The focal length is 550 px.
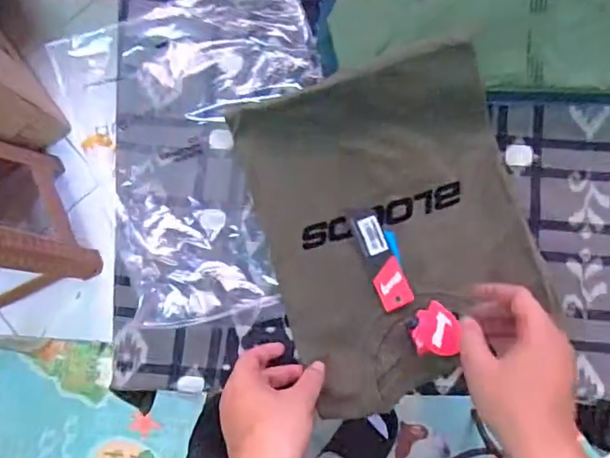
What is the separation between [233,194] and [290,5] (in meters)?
0.234

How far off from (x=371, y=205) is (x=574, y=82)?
0.840ft

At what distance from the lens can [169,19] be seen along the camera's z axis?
2.141 feet

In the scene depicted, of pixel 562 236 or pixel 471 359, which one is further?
pixel 562 236

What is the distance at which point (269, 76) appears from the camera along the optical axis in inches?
25.53

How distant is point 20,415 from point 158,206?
3.437 ft

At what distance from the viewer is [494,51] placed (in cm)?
59.1

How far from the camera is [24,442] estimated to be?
1360 mm

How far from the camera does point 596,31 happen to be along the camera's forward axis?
0.576 metres

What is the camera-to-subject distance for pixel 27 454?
1.362 meters

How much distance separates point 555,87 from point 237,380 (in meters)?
0.457

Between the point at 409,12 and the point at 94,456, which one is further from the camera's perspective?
the point at 94,456

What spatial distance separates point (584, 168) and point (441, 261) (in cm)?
19.7

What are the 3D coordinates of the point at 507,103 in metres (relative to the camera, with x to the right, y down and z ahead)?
(0.233, -0.145, 0.632)

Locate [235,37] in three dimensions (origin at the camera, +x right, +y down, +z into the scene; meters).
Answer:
(-0.084, -0.231, 0.661)

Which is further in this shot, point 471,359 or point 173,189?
point 173,189

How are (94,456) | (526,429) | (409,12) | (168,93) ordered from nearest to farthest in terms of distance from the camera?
(526,429) < (409,12) < (168,93) < (94,456)

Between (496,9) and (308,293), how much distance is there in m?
0.363

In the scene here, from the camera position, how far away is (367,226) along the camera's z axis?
604mm

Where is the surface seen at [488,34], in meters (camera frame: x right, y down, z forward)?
(0.196, -0.207, 0.586)

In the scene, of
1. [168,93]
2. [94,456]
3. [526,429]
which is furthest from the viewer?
[94,456]

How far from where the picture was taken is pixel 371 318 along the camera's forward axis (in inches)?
23.52

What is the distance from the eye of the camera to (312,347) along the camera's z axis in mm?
605
